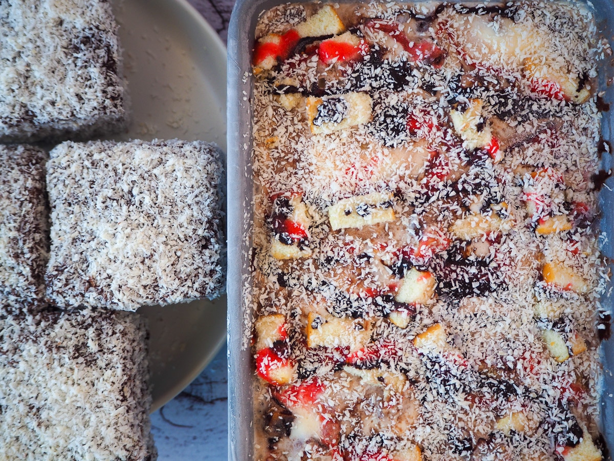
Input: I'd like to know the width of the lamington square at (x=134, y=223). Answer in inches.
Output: My estimate is 2.3 inches.
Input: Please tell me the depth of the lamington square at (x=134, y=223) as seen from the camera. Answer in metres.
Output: The lamington square at (x=134, y=223) sits about 0.221 metres away.
